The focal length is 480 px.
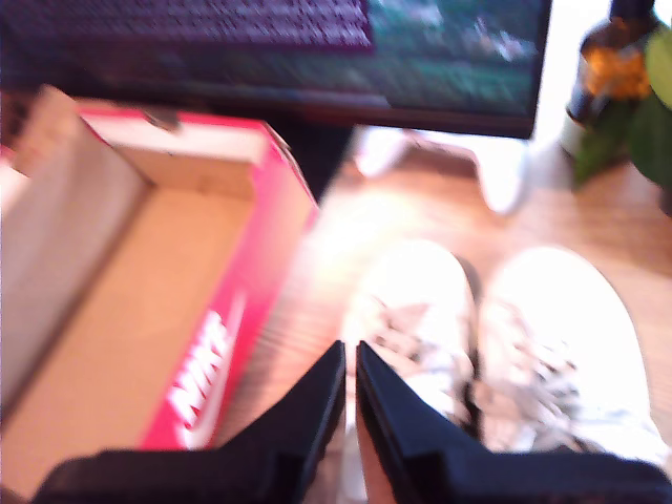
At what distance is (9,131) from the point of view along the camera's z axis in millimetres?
632

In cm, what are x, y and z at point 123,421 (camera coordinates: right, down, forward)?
(-17.5, 13.6, 38.4)

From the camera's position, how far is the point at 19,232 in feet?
1.327

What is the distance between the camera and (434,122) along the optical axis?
0.325m

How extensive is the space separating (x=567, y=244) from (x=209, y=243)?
12.45 inches

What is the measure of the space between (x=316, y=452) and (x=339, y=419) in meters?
0.029

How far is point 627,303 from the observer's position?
34.3 cm

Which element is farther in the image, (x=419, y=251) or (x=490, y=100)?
(x=419, y=251)

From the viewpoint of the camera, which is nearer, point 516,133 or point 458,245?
point 516,133

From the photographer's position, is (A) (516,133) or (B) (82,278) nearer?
(A) (516,133)

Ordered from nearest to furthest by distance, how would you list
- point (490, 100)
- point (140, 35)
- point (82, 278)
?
1. point (490, 100)
2. point (140, 35)
3. point (82, 278)

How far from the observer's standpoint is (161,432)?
299mm

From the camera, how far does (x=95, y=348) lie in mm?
430

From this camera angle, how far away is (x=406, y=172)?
458mm

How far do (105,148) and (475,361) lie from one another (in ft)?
1.268

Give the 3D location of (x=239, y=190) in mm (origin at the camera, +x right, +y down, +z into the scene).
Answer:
(-101, -61, 473)

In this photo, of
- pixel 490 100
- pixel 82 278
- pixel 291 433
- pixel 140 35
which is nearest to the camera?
pixel 291 433

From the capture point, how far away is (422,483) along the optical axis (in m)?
0.063

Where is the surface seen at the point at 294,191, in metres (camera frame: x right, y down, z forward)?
(-0.040, -0.051, 0.397)

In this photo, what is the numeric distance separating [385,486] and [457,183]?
37.8 cm

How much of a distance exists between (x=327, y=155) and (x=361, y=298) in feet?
0.584

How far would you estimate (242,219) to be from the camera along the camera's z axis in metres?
0.467

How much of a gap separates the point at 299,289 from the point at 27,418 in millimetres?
256
